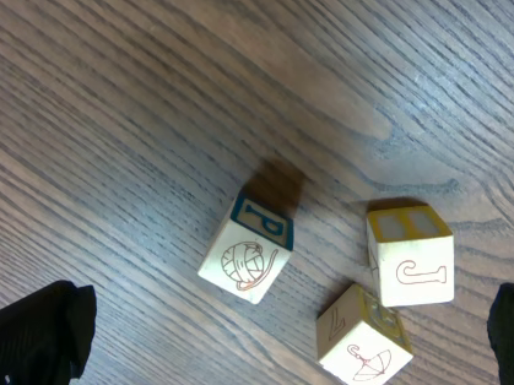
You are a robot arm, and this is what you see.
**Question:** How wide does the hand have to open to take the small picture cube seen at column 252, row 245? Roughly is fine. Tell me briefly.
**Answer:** Just about 30 mm.

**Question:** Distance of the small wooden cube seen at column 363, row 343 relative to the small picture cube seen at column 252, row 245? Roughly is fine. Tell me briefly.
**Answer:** Somewhere around 67 mm.

